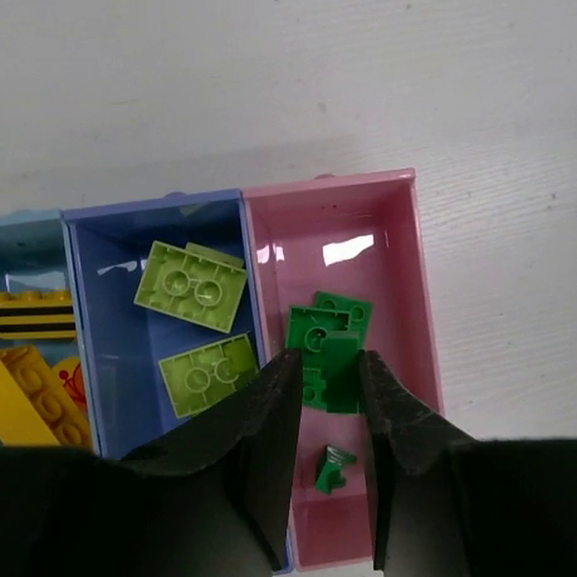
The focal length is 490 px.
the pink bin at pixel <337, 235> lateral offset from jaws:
right by 0.2 centimeters
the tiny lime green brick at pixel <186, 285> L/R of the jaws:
left
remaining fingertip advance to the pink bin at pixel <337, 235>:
12.7 centimeters
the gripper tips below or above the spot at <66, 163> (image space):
below
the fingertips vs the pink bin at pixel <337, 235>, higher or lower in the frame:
lower
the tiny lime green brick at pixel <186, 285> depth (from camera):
24.0 centimeters
